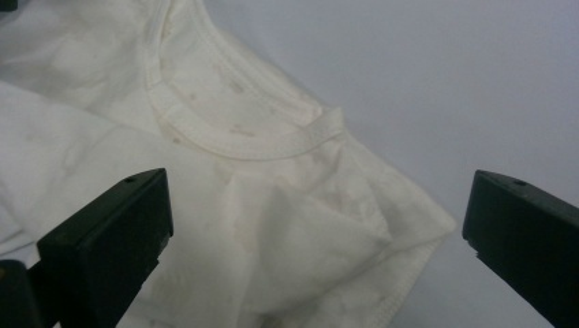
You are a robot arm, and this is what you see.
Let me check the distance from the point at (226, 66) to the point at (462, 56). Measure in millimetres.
134 mm.
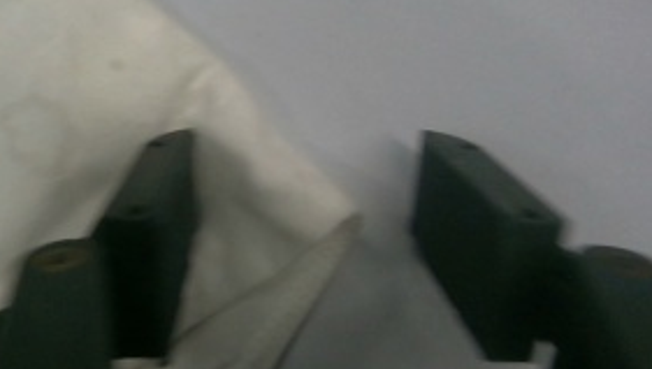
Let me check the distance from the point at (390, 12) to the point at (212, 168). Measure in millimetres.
55 mm.
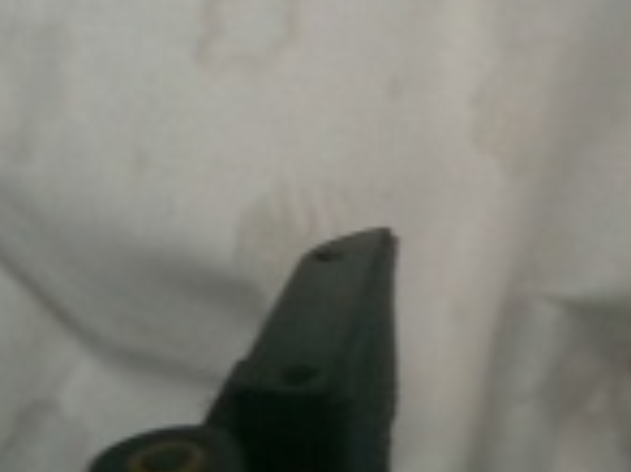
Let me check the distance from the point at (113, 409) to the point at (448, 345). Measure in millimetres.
53 mm.
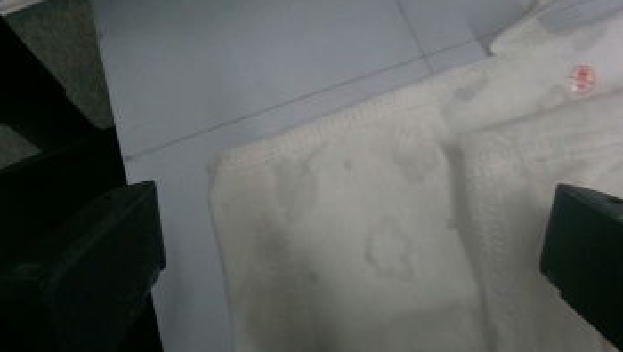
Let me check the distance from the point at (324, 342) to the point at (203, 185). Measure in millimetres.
60 mm.
